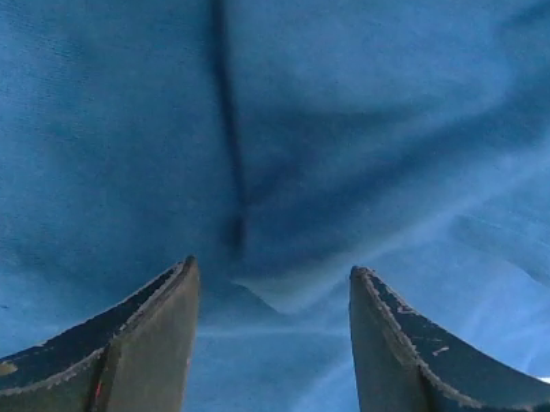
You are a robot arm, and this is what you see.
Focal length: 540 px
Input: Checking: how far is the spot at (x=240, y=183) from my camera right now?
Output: 5.8 inches
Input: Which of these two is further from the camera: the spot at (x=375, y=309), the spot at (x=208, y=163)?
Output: the spot at (x=208, y=163)
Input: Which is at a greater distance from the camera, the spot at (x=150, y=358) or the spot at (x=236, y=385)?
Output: the spot at (x=236, y=385)
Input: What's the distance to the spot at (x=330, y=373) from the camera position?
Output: 8.3 inches
